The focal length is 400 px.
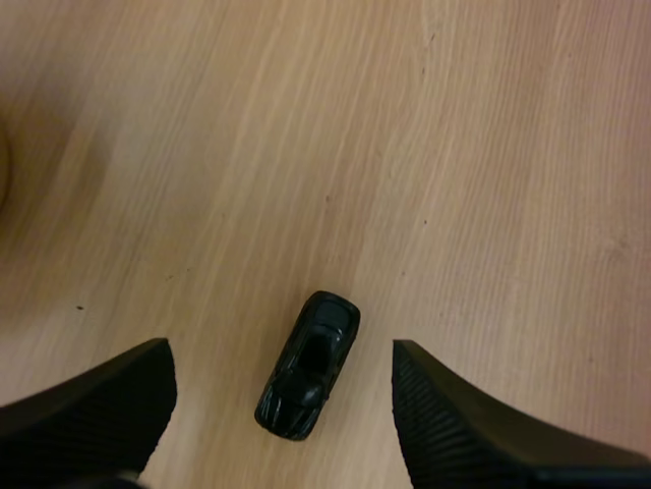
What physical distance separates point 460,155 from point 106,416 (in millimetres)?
200

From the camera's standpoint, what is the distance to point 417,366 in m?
0.10

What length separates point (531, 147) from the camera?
0.731 ft

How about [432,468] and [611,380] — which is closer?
[432,468]

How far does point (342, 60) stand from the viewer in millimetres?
219

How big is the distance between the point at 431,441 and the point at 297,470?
12.4 centimetres

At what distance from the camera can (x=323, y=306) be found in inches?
7.06

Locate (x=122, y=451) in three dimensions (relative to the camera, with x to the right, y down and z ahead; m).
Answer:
(-0.047, 0.046, 0.088)

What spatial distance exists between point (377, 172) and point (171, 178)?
0.350 ft

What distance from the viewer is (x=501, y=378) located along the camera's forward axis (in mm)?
201

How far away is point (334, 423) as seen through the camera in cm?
18.9

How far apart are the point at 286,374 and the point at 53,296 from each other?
0.12 meters

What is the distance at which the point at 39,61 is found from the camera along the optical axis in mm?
201

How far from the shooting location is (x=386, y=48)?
0.22 m

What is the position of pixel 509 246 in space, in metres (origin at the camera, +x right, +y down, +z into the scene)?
(0.098, -0.001, 0.212)

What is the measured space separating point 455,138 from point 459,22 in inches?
2.86

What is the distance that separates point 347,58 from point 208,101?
8.0 cm

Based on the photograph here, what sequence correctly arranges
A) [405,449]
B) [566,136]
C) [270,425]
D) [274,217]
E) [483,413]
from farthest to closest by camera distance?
[566,136]
[274,217]
[270,425]
[405,449]
[483,413]

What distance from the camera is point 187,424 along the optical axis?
0.598 ft

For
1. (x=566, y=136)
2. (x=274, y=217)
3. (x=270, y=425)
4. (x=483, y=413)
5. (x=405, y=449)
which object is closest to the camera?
(x=483, y=413)

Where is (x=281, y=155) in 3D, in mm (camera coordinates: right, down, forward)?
(-25, -49, 207)

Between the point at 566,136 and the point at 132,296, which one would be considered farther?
the point at 566,136

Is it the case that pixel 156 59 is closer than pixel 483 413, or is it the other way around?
pixel 483 413
